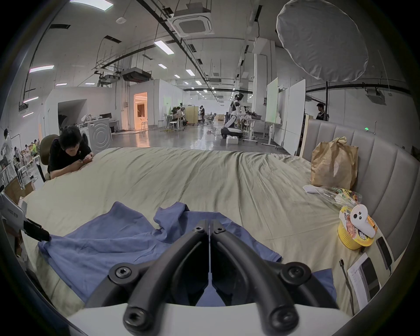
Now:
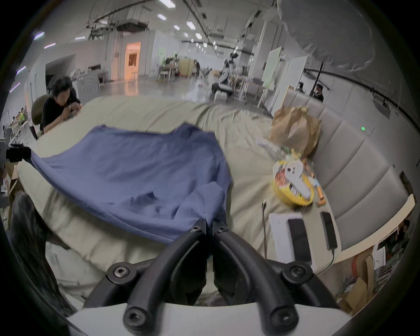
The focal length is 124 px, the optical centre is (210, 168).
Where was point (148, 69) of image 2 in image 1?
[157, 119]
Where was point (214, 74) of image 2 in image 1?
[218, 119]
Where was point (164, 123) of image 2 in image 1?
[199, 185]
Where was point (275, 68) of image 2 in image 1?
[277, 100]
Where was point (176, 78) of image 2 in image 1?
[185, 127]
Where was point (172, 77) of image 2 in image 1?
[181, 126]
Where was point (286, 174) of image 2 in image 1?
[353, 221]
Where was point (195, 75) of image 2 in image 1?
[201, 122]
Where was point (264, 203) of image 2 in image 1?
[341, 259]
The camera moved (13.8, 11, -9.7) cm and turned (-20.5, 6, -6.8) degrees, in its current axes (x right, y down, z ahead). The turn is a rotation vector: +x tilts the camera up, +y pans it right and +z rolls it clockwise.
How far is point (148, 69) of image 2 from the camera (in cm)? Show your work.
Match in image 1: (157, 119)
Lens distortion: too large to triangulate
Estimated depth: about 455.7 cm
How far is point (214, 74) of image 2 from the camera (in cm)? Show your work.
Match in image 1: (218, 119)
Lens distortion: too large to triangulate
Estimated depth: about 524.1 cm
